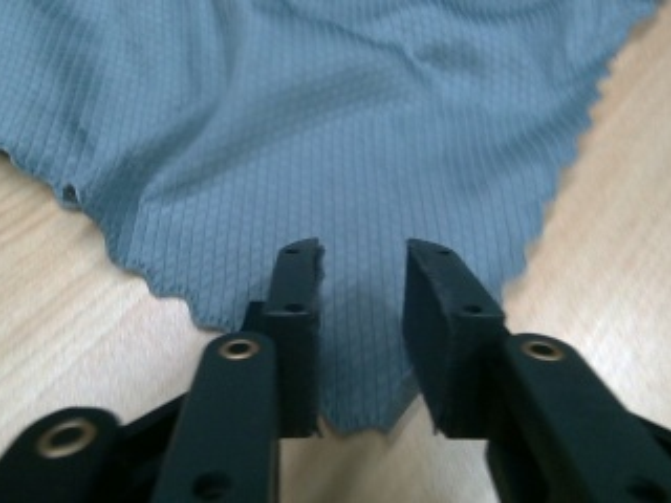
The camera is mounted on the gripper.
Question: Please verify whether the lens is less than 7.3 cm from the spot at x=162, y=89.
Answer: no

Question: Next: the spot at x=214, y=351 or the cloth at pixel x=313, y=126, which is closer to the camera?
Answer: the spot at x=214, y=351

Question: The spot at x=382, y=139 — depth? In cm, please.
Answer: 14.0 cm

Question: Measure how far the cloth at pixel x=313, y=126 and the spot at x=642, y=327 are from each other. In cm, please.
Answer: 10.5 cm

